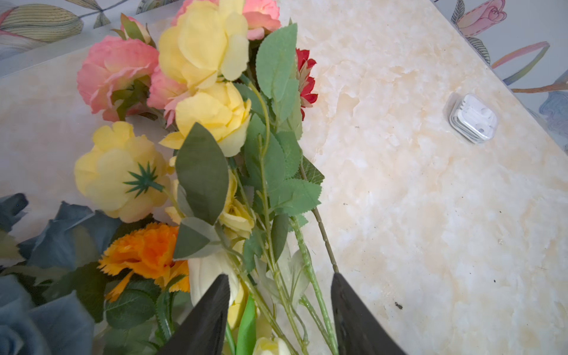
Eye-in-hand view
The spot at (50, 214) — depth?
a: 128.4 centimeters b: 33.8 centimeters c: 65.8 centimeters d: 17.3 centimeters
d
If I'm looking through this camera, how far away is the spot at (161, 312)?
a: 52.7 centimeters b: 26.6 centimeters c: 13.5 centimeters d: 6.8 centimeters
c
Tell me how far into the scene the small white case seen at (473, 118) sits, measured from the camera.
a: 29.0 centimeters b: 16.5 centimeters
a
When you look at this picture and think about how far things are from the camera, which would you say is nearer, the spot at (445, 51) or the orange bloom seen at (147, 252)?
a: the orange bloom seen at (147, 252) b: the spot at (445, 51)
a
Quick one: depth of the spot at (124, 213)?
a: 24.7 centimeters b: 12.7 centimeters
b
